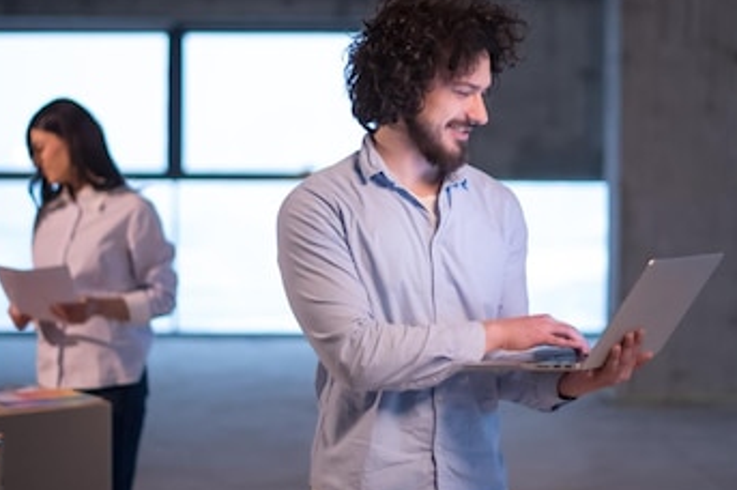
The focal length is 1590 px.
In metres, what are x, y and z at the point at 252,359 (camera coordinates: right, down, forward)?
(-0.78, 0.77, 10.71)

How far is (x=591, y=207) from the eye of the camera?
41.5 ft

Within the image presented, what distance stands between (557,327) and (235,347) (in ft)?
30.4

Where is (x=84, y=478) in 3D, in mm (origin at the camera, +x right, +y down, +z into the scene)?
(-670, 550, 3763)

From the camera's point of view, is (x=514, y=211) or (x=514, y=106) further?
(x=514, y=106)

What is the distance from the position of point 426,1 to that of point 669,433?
5.87 metres

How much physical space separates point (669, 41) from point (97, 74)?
5.23 meters

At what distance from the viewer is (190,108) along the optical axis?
12.2m

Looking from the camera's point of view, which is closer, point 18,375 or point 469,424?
point 469,424

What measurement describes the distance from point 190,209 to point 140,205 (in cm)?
816

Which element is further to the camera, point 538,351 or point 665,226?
point 665,226

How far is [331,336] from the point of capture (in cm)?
223

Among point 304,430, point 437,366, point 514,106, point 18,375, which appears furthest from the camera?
point 514,106

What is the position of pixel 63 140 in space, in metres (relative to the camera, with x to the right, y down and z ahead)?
(-0.78, -0.27, 4.05)

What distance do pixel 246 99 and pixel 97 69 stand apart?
1.18 meters

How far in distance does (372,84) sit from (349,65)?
0.08 meters

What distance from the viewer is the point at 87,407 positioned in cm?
377

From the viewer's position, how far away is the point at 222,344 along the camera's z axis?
1155 cm

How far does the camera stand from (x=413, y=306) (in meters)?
2.34

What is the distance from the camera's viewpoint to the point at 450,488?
7.52ft

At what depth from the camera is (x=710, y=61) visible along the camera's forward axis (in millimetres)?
8673

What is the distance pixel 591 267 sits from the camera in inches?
507

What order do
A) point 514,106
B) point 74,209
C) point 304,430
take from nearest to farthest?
1. point 74,209
2. point 304,430
3. point 514,106
